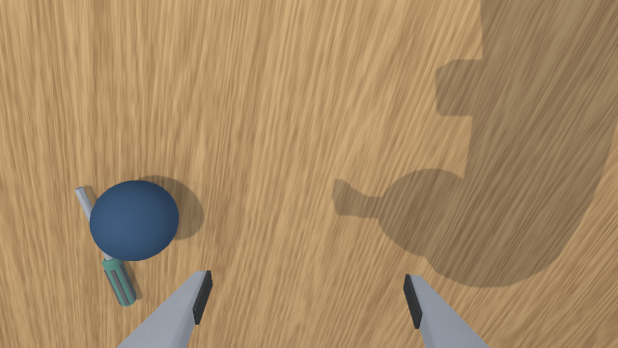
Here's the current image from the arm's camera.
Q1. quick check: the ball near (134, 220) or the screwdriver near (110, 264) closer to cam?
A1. the ball

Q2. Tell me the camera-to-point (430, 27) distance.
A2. 10.5 inches

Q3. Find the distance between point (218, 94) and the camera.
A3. 11.5 inches

